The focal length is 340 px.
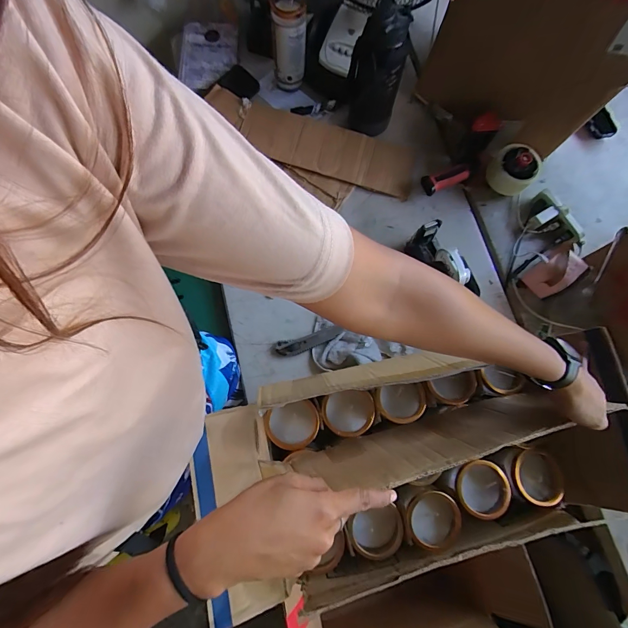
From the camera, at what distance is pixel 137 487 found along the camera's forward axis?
331mm

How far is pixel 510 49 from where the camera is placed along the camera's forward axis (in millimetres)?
727

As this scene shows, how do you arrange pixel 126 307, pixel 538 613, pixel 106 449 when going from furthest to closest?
pixel 538 613
pixel 106 449
pixel 126 307

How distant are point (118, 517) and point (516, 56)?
1.050m

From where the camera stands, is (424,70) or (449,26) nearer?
(449,26)

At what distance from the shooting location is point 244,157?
7.21 inches

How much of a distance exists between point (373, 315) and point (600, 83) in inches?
32.74

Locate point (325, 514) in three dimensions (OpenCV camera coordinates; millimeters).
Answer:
(9, 161, 273)

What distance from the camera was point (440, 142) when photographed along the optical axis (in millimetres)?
849

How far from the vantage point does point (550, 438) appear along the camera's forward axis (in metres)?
0.524

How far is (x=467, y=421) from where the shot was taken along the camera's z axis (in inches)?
17.65

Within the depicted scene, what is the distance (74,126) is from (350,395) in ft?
1.572

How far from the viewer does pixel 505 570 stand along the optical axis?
70.2cm

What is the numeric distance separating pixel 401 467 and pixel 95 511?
0.284 m

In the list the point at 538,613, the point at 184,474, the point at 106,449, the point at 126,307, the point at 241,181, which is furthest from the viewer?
the point at 538,613

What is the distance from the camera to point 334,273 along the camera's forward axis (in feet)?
0.751

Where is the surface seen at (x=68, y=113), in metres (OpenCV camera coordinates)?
(-0.093, -0.076, 0.129)

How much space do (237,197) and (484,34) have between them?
87.3 cm

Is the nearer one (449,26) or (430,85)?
(449,26)

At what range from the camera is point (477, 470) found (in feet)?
1.742

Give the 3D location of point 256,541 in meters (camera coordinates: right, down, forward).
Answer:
(-0.043, 0.170, 0.254)

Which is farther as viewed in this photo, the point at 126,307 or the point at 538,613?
the point at 538,613

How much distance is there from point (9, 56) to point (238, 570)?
312 millimetres
